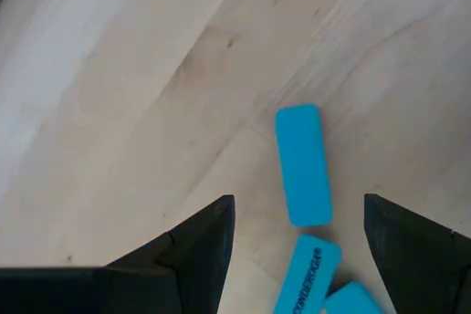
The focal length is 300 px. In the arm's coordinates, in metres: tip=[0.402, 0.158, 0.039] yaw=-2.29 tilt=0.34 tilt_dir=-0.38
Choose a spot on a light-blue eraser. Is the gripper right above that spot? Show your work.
Light-blue eraser: pixel (298, 130)
Spot straight below the gripper: (298, 191)
Offset right in the image ≈ 0.000 m
Offset up in the image ≈ 0.028 m
Image right, in the arm's axes = (cos(yaw), sin(yaw)) = (cos(-2.29), sin(-2.29)) = (-0.659, -0.752)
Image up, in the arm's axes = (-sin(yaw), cos(yaw)) = (0.752, -0.659)
Move = offset right · image right + offset up · image up = 0.000 · (-0.659, -0.752) + 0.028 · (0.752, -0.659) = (0.021, -0.018) m
New position = tip + move = (0.402, 0.158) + (0.021, -0.018) = (0.423, 0.140) m
Length of the move = √(0.021² + (-0.018)²) = 0.028 m
Lined up (within 0.02 m)? 0.028 ≥ 0.02, so no
